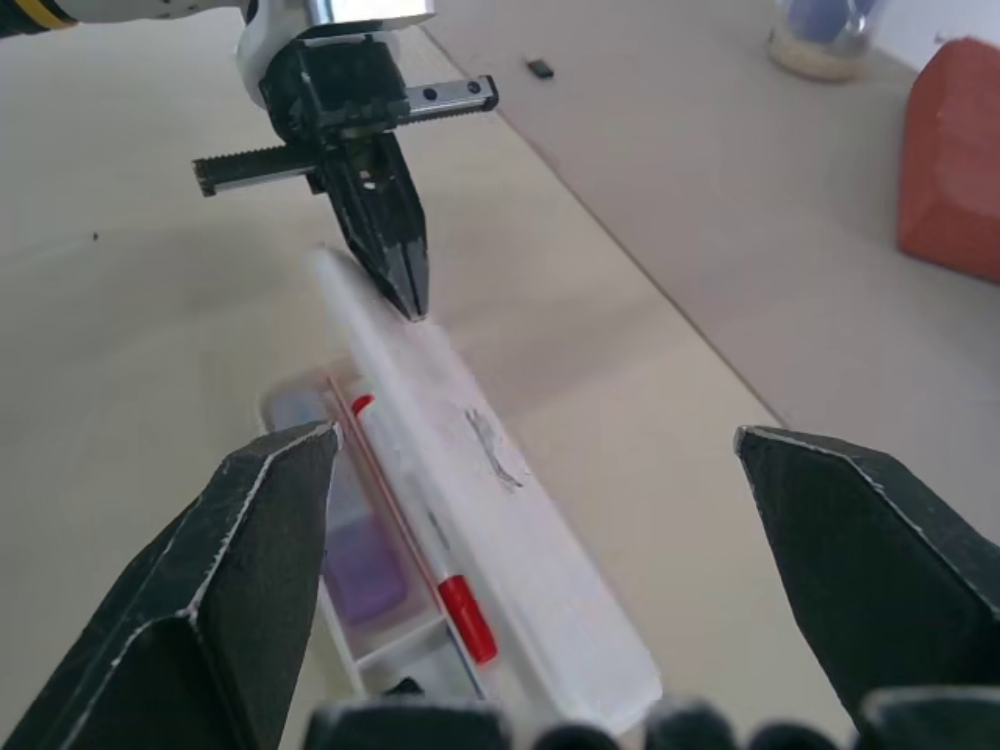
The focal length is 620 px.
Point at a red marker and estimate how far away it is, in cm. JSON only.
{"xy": [464, 614], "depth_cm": 22.7}
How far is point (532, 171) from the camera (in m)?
0.42
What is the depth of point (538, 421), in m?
0.29
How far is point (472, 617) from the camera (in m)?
0.23
